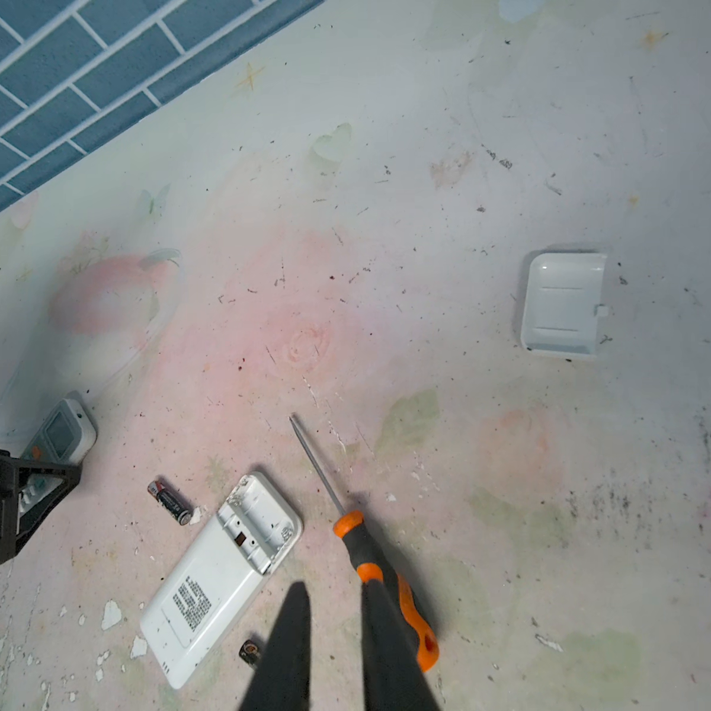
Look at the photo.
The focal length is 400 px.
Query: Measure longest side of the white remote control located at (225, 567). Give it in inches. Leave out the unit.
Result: 5.1
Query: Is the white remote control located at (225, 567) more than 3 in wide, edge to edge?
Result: no
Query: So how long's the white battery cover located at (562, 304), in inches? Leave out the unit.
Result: 2.3
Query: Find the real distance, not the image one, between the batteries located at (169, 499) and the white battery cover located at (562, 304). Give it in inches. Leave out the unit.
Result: 11.3
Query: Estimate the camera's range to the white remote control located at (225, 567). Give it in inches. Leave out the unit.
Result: 10.0
